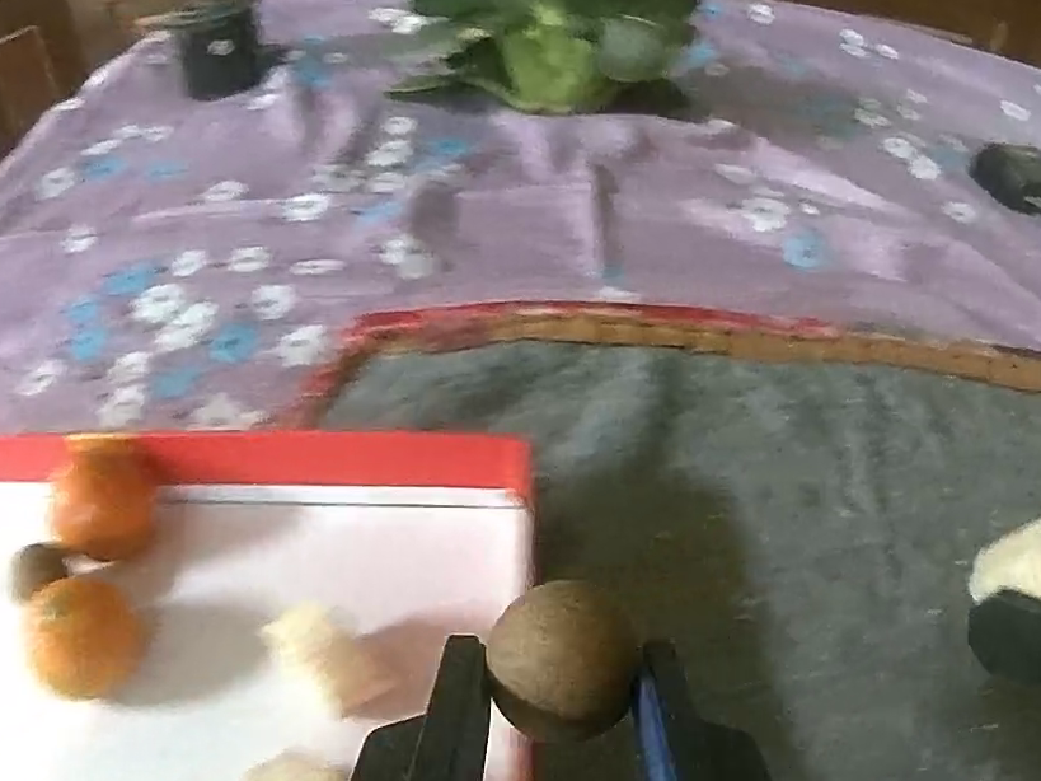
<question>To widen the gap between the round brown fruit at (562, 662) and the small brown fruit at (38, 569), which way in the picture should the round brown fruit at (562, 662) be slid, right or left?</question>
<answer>Right.</answer>
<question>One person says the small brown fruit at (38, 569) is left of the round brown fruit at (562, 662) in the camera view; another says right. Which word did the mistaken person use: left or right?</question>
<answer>Right.</answer>
